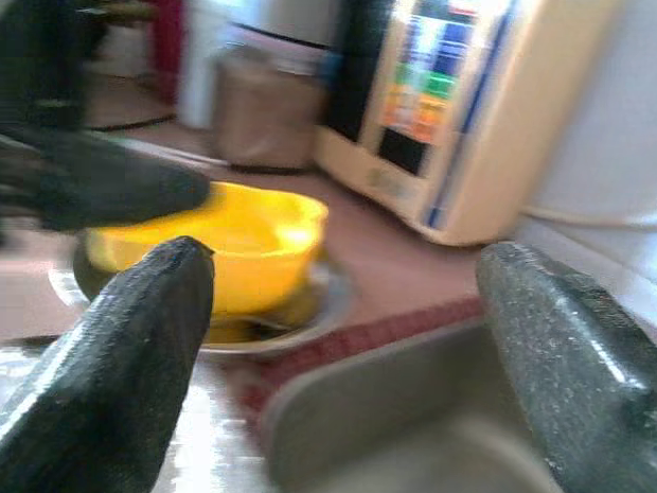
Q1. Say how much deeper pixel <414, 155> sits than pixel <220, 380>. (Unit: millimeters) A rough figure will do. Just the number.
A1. 197

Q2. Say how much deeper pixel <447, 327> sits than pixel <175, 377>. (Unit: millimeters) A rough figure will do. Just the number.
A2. 261

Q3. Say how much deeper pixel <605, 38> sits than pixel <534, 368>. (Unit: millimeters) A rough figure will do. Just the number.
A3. 337

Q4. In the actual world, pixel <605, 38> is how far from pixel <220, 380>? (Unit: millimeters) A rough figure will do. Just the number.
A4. 474

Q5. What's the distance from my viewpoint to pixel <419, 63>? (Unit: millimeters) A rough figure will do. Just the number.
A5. 380

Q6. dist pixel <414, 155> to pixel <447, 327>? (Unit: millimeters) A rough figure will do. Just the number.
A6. 161

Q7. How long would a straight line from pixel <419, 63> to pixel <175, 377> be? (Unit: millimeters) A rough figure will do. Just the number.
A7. 376

